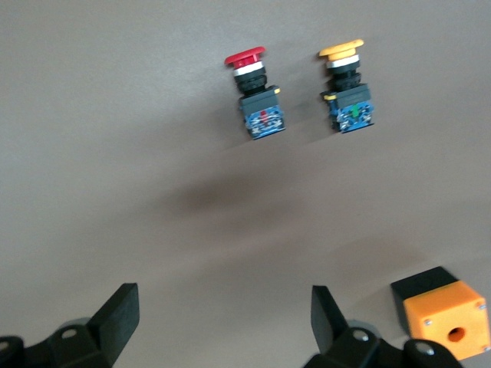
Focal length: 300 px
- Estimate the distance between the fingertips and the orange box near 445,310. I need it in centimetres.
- about 28.6 centimeters
